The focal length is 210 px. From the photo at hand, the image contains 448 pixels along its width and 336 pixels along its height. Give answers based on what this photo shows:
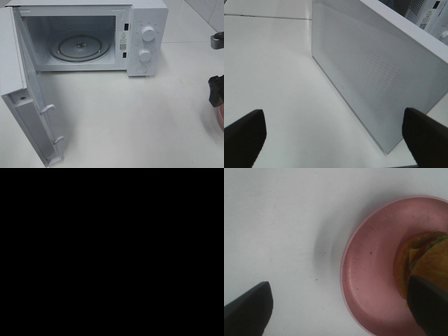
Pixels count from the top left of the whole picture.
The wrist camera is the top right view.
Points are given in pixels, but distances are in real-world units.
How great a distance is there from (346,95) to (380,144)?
0.096 metres

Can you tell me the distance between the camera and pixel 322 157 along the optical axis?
28.0 centimetres

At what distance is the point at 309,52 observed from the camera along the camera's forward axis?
0.432m

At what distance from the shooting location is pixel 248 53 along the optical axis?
406 millimetres

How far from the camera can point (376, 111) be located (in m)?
0.283

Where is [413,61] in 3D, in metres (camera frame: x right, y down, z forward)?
(0.070, -0.022, 0.196)

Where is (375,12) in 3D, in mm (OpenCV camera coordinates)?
(39, -74, 217)

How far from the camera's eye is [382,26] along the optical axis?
8.55 inches

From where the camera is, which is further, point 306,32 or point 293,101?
point 306,32

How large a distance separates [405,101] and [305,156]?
14.7 centimetres

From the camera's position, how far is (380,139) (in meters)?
0.299

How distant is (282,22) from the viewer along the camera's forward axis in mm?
498

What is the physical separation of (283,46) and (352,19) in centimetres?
21.3

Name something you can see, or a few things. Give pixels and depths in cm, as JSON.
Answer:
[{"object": "microwave door", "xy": [374, 69], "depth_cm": 25.4}]

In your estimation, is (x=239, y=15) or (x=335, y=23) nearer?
(x=335, y=23)

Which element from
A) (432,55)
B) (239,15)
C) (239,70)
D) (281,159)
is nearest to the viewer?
(432,55)

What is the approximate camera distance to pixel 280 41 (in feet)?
1.452

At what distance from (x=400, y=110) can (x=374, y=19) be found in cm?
10.4
